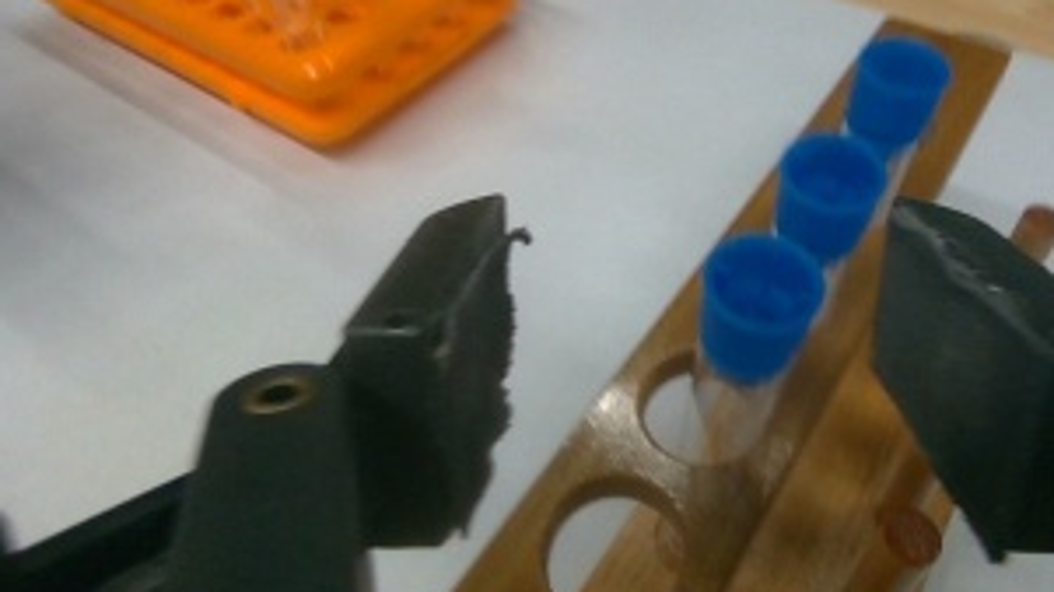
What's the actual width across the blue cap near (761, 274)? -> around 1.5 centimetres
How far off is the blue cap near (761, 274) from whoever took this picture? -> around 10.5 centimetres
